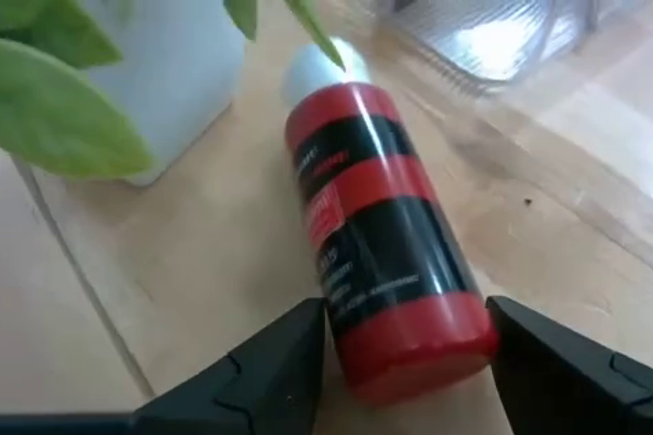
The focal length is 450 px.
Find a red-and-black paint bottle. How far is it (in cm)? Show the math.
Location: (382, 234)
Opposite edges: (310, 238), (435, 196)
Apparent size = sqrt((435 - 310)**2 + (238 - 196)**2) = 132 px
True size ~ 3.1 cm
Depth = focal length * true size / apparent size = 450 * 3.1 / 132 = 10.6 cm
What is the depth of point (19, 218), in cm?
13.8
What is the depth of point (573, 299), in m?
0.12
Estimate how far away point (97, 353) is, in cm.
11.6
